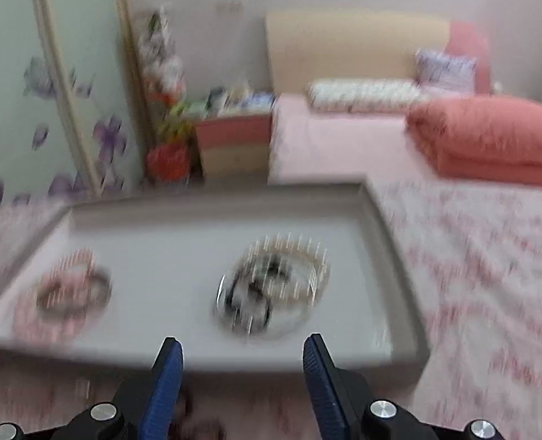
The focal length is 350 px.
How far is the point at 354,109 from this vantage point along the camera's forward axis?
166.5 centimetres

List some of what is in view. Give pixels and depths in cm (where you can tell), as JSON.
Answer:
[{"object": "dark beaded bracelet", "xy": [196, 435]}, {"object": "pink floral counter", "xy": [523, 397], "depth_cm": 14.5}]

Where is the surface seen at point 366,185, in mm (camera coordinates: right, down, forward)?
(89, -34, 316)

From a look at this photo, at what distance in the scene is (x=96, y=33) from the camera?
5.028ft

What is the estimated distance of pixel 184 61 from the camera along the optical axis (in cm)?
202.5

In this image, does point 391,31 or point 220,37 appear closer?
point 391,31

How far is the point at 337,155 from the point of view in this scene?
124.7 centimetres

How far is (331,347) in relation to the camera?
0.651ft

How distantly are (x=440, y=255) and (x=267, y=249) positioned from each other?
14.7cm

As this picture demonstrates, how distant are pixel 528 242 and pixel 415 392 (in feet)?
0.714

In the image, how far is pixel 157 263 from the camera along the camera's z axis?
283mm

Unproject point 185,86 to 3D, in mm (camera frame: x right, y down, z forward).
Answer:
(-532, -866, 2060)

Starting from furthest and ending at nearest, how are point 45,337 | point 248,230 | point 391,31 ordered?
point 391,31
point 248,230
point 45,337

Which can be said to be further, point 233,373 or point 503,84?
point 503,84

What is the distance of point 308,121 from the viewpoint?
5.310 feet

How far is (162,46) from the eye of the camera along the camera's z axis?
1.800 meters

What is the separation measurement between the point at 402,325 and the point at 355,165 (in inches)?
40.30
